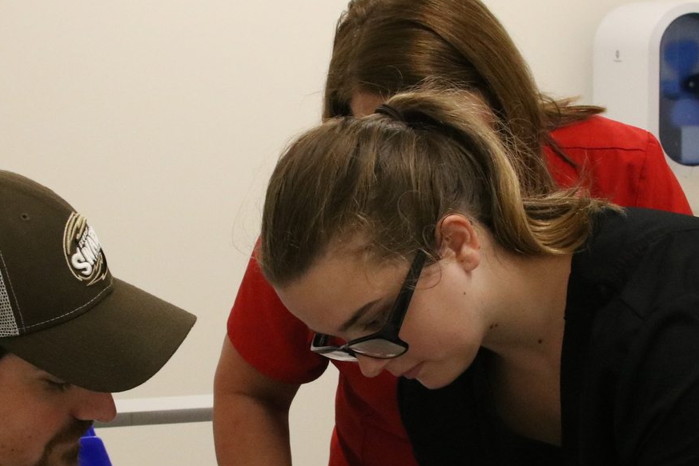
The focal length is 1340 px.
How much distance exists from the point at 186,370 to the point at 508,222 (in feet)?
10.3

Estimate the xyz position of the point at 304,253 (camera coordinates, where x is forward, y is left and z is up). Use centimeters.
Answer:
(125, 4, -2)

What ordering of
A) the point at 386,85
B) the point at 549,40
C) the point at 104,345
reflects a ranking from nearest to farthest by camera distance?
the point at 104,345
the point at 386,85
the point at 549,40

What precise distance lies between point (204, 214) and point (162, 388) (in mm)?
585

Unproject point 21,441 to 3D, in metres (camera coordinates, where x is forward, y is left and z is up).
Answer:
(1.25, 0.31, -0.20)

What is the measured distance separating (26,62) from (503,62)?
269cm

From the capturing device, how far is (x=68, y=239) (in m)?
1.25

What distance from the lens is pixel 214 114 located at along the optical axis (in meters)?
4.32

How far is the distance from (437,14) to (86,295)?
27.1 inches

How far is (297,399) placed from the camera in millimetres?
4395

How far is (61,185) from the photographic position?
4.21 metres

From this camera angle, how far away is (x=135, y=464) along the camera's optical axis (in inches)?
170

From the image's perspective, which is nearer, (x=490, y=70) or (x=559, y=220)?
(x=559, y=220)

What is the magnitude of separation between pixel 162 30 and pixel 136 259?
0.73 meters

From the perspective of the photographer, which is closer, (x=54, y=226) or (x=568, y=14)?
(x=54, y=226)

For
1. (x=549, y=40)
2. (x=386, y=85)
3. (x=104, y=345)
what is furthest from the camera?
(x=549, y=40)

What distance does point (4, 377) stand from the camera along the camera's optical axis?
1.22m

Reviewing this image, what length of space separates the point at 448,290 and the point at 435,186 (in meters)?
0.10

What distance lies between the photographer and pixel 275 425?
6.48 ft

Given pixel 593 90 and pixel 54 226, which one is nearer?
pixel 54 226

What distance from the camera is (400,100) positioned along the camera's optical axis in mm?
1341

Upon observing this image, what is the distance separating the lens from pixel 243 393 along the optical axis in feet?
6.47

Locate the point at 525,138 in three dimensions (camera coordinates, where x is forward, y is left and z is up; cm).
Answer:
(174, -22, 12)
